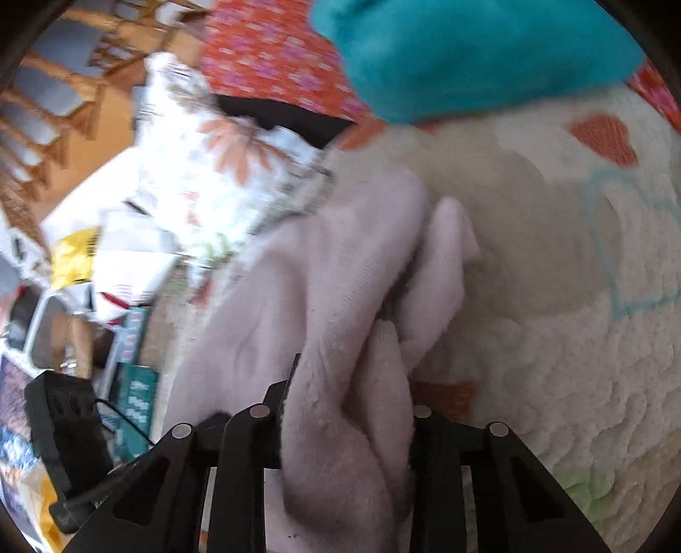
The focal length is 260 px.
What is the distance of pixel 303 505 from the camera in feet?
0.203

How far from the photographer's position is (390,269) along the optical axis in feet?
0.429

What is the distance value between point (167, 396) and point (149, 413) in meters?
0.139

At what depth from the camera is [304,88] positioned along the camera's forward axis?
32.6cm

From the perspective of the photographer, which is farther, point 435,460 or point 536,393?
point 536,393

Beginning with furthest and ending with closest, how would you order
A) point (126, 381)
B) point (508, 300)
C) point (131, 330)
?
1. point (131, 330)
2. point (126, 381)
3. point (508, 300)

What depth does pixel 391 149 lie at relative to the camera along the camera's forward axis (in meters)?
0.240

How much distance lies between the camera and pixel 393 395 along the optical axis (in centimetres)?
9.1

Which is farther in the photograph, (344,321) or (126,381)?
(126,381)

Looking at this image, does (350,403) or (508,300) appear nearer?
(350,403)

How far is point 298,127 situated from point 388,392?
0.435 m

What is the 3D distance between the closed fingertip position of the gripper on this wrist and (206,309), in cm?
45.6

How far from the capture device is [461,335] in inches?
5.17

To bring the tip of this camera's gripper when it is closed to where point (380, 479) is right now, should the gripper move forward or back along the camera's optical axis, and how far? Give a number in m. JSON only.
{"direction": "back", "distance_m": 0.061}

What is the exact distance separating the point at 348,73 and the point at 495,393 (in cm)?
29.0

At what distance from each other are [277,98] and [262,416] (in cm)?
45.3

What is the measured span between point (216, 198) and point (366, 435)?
44.4 cm

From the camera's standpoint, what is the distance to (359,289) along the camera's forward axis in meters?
0.122

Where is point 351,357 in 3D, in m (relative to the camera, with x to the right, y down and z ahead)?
(0.006, 0.026, 0.103)

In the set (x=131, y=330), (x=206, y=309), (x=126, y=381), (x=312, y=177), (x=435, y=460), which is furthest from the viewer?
(x=131, y=330)

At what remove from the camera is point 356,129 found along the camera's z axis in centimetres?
33.3

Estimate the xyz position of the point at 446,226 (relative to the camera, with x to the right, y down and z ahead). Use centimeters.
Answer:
(5.8, -3.4, 12.7)

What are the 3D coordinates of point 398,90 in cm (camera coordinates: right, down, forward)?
(5.4, -17.4, 17.3)

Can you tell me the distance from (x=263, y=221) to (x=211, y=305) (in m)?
0.199

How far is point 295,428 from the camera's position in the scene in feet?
0.254

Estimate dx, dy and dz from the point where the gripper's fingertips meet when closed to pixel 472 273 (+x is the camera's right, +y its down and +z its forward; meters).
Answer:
(0.079, -0.047, 0.011)

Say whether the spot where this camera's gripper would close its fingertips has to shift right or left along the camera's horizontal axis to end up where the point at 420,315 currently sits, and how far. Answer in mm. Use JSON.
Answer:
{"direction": "right", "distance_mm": 40}
